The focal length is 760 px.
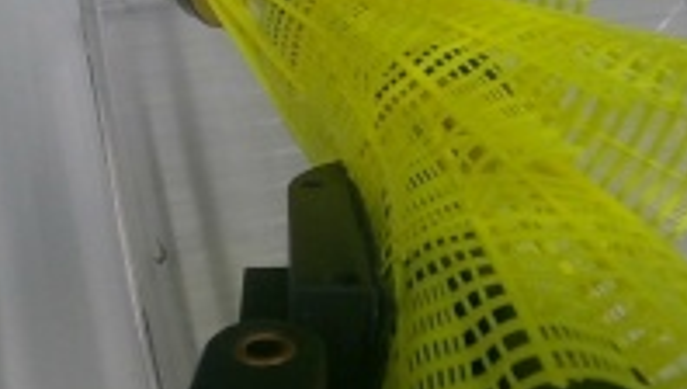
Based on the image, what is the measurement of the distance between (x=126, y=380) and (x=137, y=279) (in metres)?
0.026

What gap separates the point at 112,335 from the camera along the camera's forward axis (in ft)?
0.623

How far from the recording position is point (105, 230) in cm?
20.0

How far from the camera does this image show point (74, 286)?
192 mm

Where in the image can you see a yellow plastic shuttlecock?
[473, 109]

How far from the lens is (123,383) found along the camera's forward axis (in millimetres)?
186

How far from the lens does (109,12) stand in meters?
0.226

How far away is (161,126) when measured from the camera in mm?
215

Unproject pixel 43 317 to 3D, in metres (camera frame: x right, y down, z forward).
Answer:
(-0.076, 0.031, 0.187)

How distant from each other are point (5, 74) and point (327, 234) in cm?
15.8

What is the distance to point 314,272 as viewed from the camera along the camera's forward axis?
0.081 m

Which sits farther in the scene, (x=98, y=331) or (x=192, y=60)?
(x=192, y=60)

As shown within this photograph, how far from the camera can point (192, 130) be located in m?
0.217

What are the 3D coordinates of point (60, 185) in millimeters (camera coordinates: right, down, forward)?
(-77, -2, 201)

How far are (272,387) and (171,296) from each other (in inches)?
5.39

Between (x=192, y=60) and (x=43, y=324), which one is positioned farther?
(x=192, y=60)

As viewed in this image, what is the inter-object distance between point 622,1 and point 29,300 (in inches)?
9.04
